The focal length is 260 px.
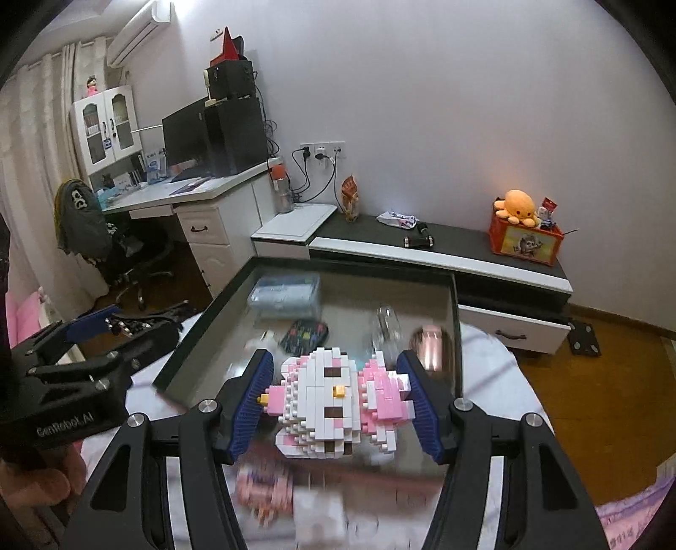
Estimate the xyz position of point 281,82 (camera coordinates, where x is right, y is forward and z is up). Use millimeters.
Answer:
(-261, 988, 1042)

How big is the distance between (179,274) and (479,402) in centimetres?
209.7

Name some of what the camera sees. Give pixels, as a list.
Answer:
- white block [319, 518]

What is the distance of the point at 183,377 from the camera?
241 mm

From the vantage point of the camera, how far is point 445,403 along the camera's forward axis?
0.07m

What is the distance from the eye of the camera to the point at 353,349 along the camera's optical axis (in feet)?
0.95

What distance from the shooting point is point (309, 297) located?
1.034 feet

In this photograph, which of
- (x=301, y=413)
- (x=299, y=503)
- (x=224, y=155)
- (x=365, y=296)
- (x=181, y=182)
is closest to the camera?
(x=301, y=413)

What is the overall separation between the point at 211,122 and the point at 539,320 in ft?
5.42

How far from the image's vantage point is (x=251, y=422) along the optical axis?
0.08 meters

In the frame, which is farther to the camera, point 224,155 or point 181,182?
point 181,182

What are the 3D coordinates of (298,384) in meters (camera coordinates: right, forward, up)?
(-0.012, 0.088, -0.034)

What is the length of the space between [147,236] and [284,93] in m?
1.33

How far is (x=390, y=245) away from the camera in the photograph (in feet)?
3.46

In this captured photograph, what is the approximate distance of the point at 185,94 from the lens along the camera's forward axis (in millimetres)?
1158

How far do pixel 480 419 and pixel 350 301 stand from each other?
0.29 meters

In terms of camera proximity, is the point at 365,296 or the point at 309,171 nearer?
the point at 365,296

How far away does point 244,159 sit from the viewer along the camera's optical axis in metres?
1.08
